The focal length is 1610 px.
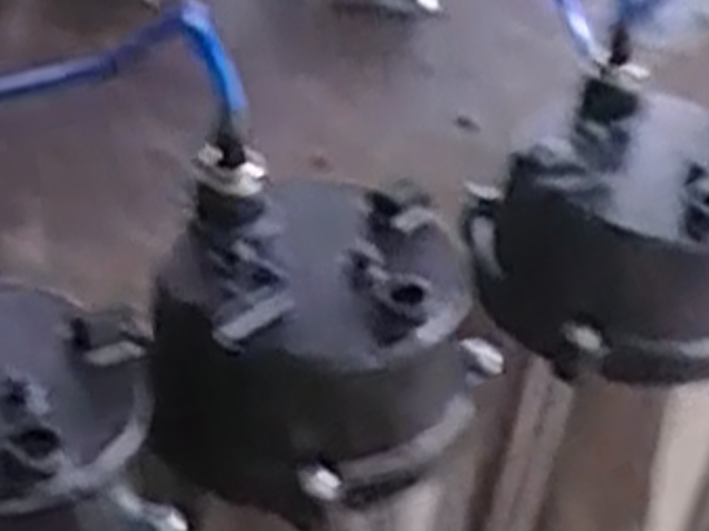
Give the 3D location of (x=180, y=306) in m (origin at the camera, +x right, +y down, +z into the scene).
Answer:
(-0.058, 0.014, 0.533)

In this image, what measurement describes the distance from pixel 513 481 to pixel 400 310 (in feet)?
0.613

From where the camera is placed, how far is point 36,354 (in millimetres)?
514

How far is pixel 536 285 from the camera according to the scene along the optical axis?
653 mm

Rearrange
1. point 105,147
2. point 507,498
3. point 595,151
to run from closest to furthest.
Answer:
point 595,151 → point 507,498 → point 105,147

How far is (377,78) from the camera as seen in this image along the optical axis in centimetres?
123.0

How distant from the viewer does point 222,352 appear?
53.5 cm

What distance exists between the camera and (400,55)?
1.223 m

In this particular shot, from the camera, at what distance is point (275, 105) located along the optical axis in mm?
1168

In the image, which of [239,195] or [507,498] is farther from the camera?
[507,498]

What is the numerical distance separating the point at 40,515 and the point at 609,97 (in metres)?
0.317

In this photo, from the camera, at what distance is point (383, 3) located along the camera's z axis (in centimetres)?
117.4

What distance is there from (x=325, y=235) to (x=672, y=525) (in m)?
0.228

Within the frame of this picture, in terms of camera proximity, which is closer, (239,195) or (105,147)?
(239,195)

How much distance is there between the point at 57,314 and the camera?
0.528 meters

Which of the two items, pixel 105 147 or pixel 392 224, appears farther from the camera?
pixel 105 147

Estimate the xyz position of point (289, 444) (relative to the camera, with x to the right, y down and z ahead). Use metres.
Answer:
(-0.022, 0.062, 0.553)

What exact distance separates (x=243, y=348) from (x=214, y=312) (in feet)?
0.050

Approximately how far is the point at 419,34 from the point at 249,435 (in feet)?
2.321

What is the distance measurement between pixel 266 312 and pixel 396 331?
4.4 centimetres

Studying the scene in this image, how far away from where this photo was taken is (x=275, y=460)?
557mm

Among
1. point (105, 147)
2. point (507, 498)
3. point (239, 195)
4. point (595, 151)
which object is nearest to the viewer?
point (239, 195)

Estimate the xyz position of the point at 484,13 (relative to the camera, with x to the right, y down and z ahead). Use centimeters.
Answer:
(9.8, -19.2, 124.9)
